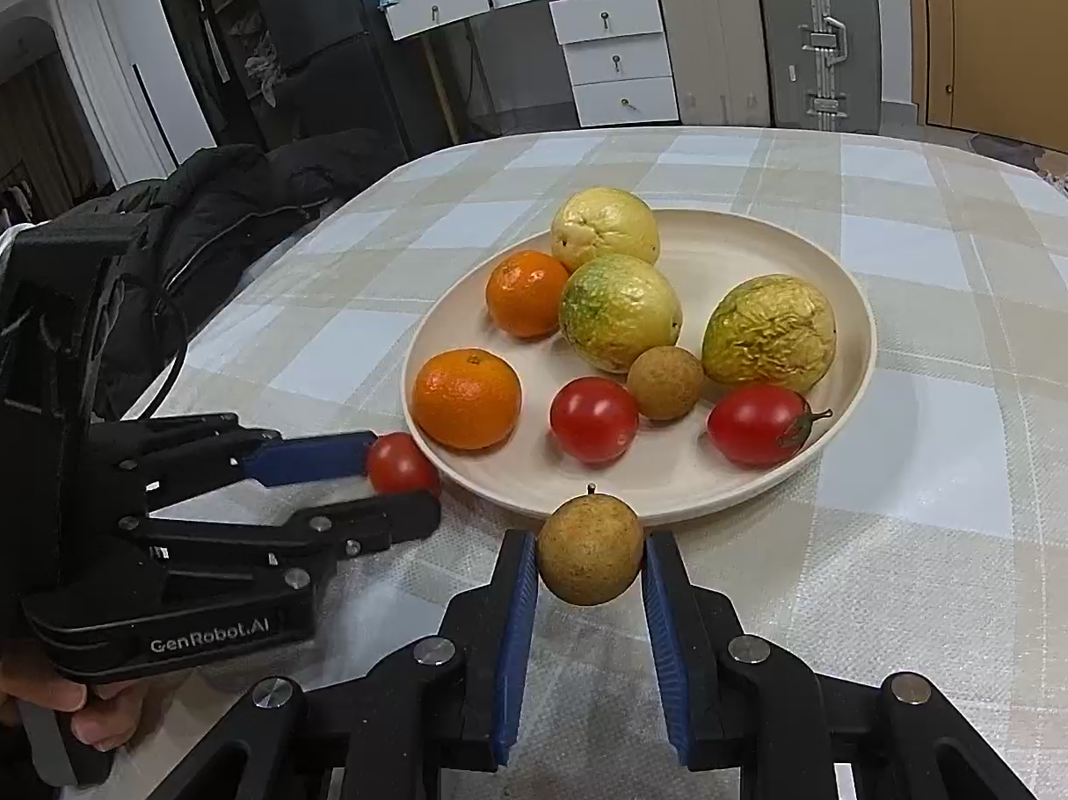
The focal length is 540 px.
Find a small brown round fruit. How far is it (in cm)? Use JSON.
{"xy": [666, 375], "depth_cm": 18.5}
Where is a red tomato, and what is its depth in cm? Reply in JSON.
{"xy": [593, 414], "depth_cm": 17.8}
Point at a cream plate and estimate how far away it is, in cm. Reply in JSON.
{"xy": [672, 474], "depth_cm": 18.5}
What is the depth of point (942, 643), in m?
0.12
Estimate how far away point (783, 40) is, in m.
1.21
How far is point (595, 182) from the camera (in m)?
0.39
